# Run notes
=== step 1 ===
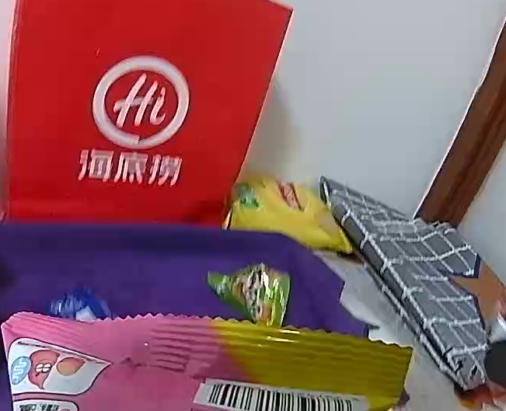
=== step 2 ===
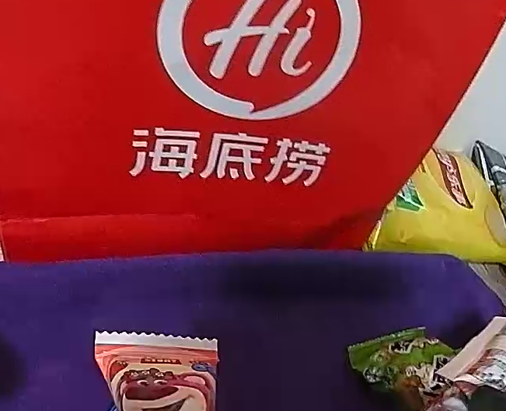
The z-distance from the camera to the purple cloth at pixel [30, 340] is 20.9 cm.
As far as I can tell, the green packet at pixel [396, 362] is 24.0 cm from the camera.
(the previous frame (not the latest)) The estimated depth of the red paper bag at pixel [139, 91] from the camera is 40.1 cm.
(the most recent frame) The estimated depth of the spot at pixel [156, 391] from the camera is 11.0 cm.
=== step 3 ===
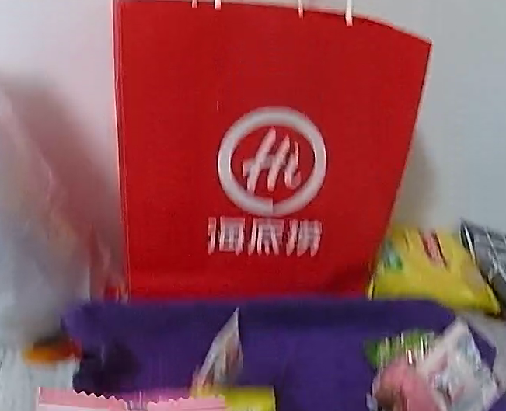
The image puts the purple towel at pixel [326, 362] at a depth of 38.4 cm.
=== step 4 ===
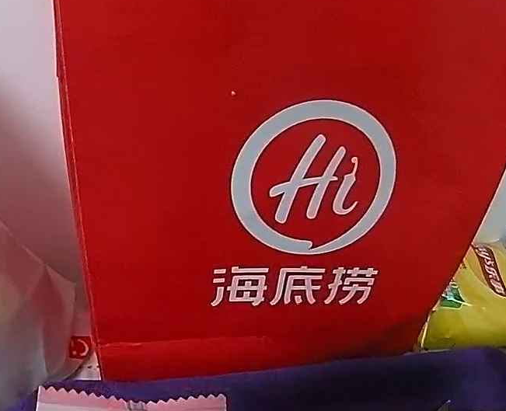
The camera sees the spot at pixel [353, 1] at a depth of 18.2 cm.
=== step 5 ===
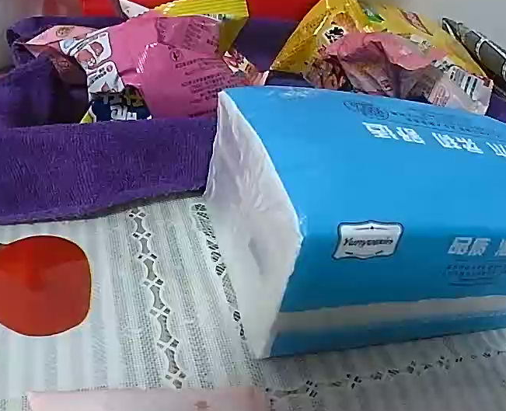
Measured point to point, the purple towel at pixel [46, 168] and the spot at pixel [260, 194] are 9.1 cm apart.
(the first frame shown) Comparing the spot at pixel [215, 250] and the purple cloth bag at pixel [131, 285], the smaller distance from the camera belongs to the purple cloth bag at pixel [131, 285].
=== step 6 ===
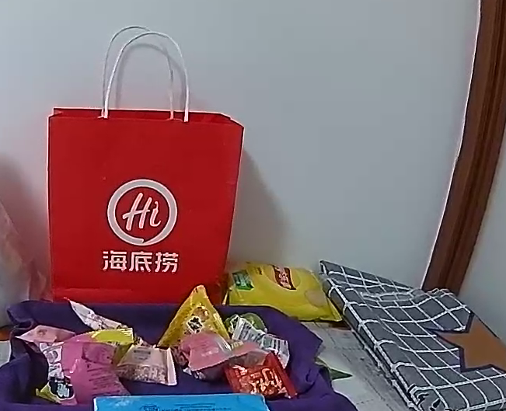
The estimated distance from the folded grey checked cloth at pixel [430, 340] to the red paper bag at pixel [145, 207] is 45.5 cm.
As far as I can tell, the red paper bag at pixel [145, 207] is 56.9 cm from the camera.
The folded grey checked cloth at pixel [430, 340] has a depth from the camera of 67.1 cm.
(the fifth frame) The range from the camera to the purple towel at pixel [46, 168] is 17.5 cm.
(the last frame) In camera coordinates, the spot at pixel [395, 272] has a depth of 87.0 cm.
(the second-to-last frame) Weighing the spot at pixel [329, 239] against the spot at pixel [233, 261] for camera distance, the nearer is the spot at pixel [329, 239].
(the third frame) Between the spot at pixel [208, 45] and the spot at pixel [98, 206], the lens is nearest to the spot at pixel [208, 45].
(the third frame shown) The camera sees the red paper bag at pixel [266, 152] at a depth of 36.0 cm.
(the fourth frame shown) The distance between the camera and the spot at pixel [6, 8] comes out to 22.9 cm.
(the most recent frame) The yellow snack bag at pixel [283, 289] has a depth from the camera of 68.9 cm.
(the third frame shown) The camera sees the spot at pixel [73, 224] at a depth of 37.7 cm.
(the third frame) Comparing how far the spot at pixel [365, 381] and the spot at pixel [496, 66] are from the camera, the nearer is the spot at pixel [365, 381].
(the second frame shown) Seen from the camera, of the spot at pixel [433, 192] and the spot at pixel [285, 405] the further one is the spot at pixel [433, 192].
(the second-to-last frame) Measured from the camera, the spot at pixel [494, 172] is 15.5 cm away.
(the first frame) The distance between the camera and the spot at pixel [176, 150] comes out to 44.4 cm.
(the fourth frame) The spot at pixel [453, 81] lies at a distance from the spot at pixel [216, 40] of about 11.2 cm.
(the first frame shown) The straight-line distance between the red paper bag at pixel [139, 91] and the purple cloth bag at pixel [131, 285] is 17.4 cm.
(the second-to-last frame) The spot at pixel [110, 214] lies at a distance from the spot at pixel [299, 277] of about 10.1 cm.
